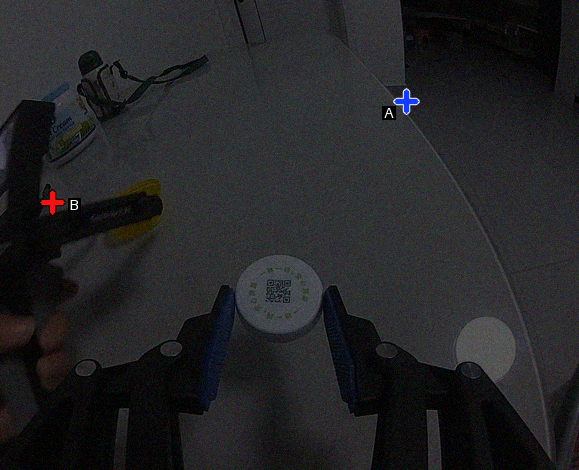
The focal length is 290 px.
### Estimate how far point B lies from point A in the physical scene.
roughly 2224 mm

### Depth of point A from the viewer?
roughly 1897 mm

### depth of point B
roughly 376 mm

